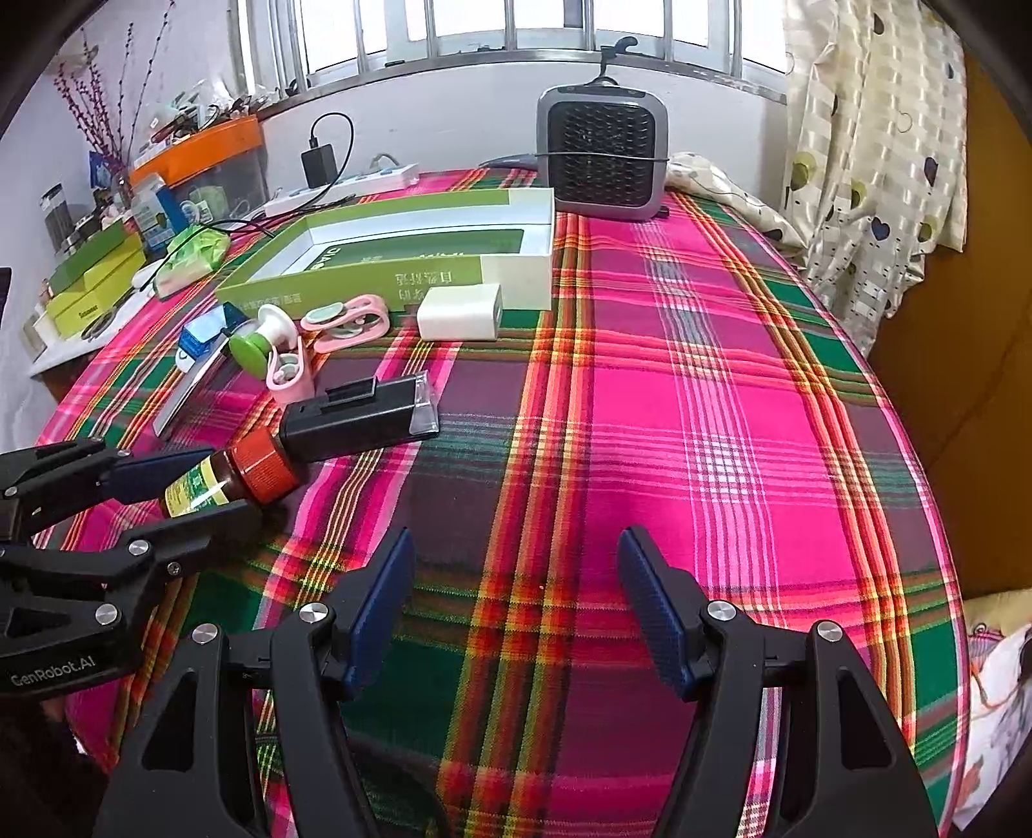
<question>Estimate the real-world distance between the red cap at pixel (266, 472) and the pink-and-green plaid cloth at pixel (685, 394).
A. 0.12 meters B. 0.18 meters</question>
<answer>B</answer>
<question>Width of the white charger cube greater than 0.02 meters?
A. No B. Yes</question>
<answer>B</answer>
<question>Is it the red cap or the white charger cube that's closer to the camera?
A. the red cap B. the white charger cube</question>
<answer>A</answer>
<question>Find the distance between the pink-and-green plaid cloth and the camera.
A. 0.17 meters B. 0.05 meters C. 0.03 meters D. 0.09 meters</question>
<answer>A</answer>
